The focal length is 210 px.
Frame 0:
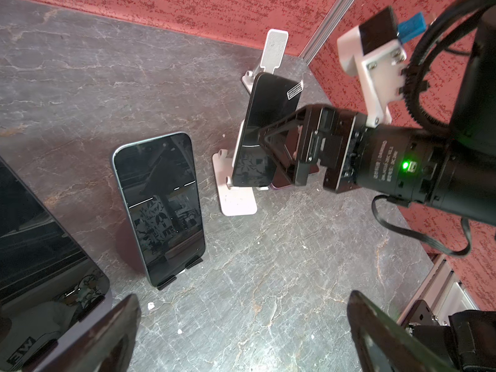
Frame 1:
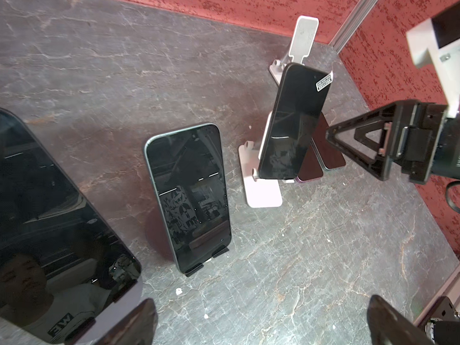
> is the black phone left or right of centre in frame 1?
right
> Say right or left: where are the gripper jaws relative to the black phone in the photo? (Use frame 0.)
right
